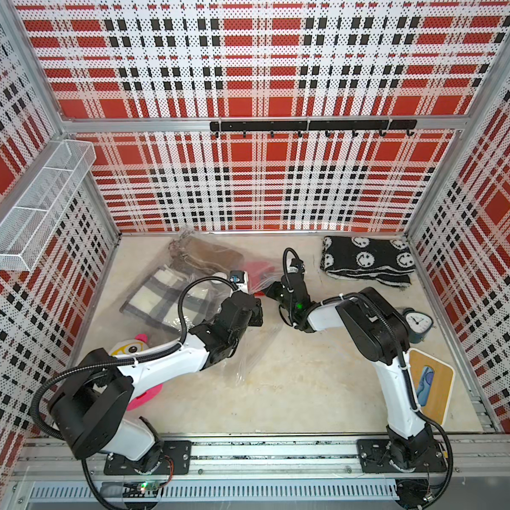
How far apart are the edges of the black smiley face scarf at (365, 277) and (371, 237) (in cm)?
16.5
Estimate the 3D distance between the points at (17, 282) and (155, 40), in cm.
68.3
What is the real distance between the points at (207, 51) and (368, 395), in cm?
99.0
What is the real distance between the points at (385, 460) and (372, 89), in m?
0.95
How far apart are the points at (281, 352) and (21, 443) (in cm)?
69.8
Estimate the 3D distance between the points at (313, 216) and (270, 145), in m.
0.37
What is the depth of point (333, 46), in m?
0.78
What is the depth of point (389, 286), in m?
1.07
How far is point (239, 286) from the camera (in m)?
0.75
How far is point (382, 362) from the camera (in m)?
0.59
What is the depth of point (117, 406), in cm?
42.5
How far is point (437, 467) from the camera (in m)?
0.73
